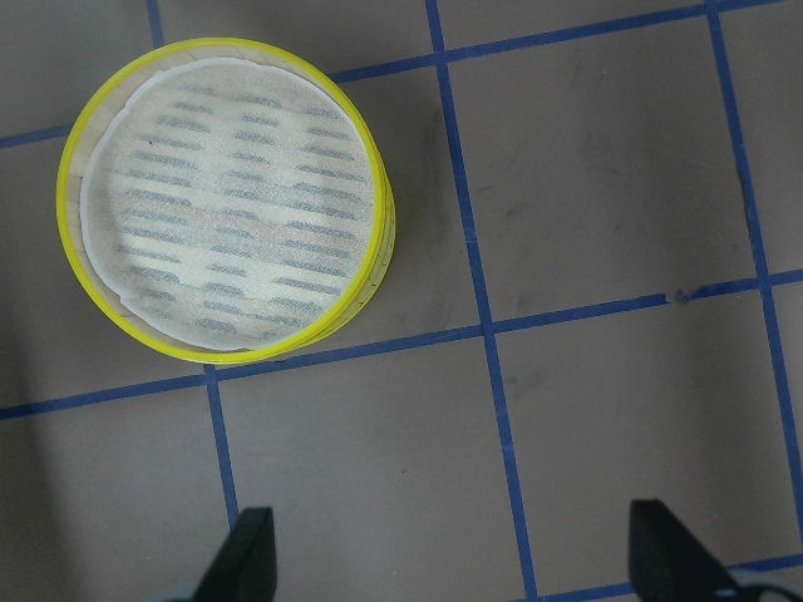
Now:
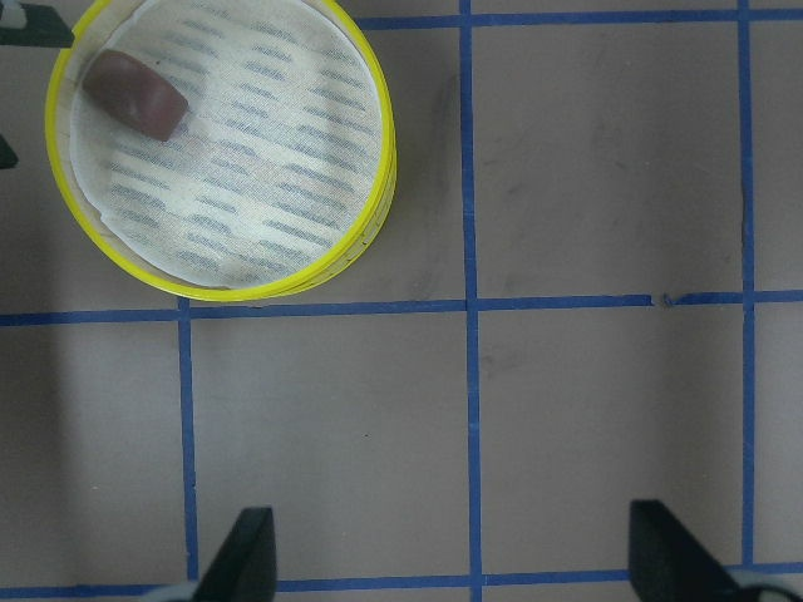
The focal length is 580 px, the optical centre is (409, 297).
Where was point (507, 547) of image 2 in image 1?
[560, 566]
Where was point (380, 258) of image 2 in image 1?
[392, 297]
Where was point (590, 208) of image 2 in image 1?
[590, 218]
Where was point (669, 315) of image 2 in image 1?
[686, 311]
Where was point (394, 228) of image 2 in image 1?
[401, 266]
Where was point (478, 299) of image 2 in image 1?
[493, 322]
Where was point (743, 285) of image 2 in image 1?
[756, 270]
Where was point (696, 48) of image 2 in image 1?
[670, 46]
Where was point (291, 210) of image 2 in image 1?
[298, 264]
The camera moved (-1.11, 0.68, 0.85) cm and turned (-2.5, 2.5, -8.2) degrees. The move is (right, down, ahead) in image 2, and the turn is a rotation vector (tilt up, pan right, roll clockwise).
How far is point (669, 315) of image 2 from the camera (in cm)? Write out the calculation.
Same point in image 1: (686, 311)
Lens distortion: small
With the camera's turn undone = (686, 311) rotated by (2.5, -2.5, 8.2) degrees = (652, 323)
Parallax in x = 652 − 669 = -17 px
Pixels from centre = 652 − 409 = 243 px
Depth = (focal length × move right − pixels from centre × move ahead) ÷ parallax = (580 × (-1.11) − 243 × 0.85) ÷ (-17) = (-643.8 − 206.55) ÷ (-17) = -850.35 ÷ (-17) = 50.0 cm
